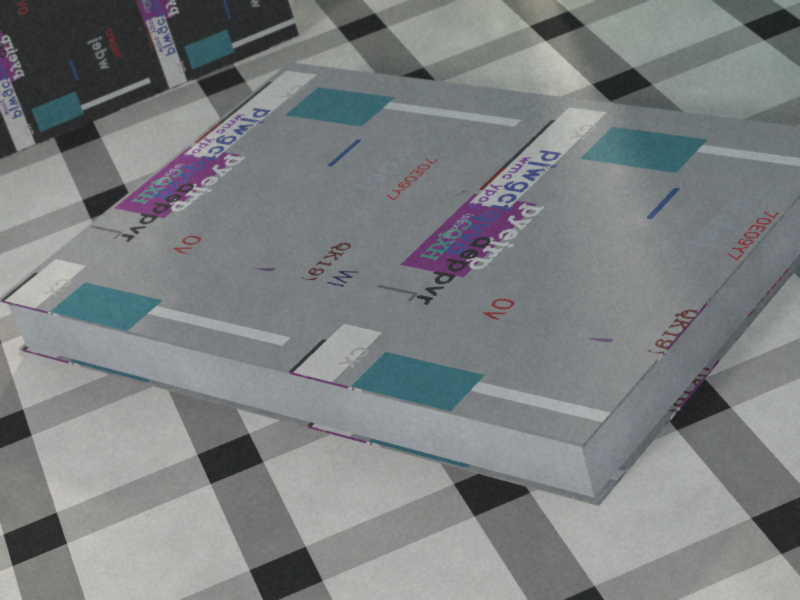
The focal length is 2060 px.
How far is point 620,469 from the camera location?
1.750 feet

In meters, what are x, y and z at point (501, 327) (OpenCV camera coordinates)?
(0.028, 0.008, 0.566)

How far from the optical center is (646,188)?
1.990 feet

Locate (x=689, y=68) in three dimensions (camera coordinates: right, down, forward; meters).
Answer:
(0.099, -0.079, 0.703)

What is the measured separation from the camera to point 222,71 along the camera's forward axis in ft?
2.602

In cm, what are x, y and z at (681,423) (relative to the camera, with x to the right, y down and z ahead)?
(7.4, 3.3, 54.5)

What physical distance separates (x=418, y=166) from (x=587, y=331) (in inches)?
4.66

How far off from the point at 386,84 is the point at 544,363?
0.611 ft

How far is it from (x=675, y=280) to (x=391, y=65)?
228 mm

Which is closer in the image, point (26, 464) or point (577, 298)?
point (577, 298)

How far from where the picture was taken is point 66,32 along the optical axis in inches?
30.10

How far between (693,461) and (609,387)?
0.029 meters

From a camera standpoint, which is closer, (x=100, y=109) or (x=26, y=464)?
(x=26, y=464)

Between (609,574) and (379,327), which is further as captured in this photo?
(379,327)

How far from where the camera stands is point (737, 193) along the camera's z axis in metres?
0.592

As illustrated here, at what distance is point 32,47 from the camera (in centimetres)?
76.2

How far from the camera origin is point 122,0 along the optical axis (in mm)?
767

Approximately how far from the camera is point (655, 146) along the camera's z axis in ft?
2.051

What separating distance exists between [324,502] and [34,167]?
26.1 centimetres

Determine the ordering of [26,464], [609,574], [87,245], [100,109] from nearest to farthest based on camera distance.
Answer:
[609,574] → [26,464] → [87,245] → [100,109]

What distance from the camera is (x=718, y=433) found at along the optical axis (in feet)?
1.763

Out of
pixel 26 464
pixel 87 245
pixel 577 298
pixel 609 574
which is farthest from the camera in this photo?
pixel 87 245

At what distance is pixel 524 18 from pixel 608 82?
0.069 meters
